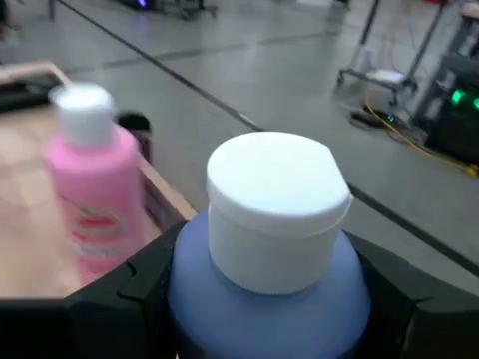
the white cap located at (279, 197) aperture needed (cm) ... 3
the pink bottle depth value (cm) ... 17
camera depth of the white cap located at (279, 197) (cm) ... 6
